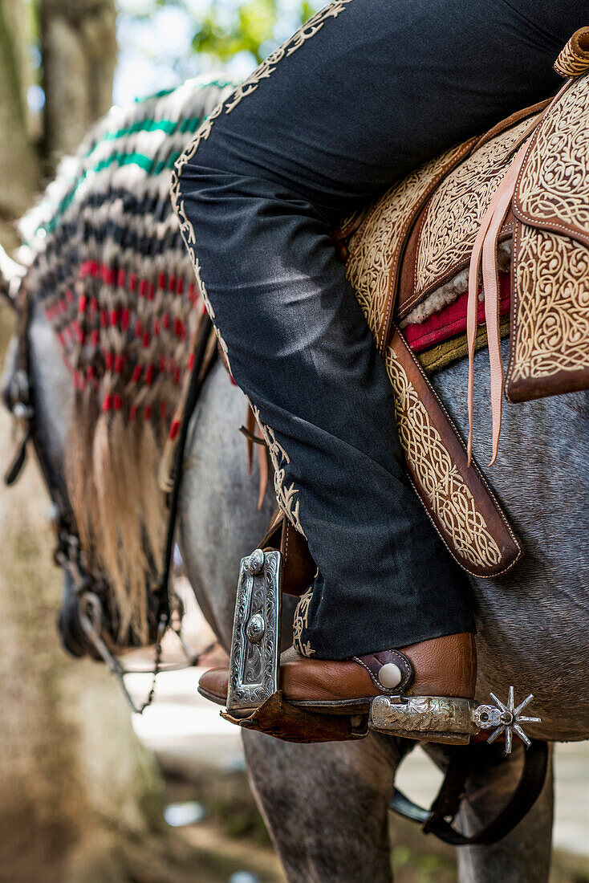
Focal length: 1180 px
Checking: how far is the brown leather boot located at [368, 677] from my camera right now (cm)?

114 cm

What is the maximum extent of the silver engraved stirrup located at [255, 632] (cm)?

17 cm

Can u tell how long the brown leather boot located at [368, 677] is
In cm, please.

27 cm

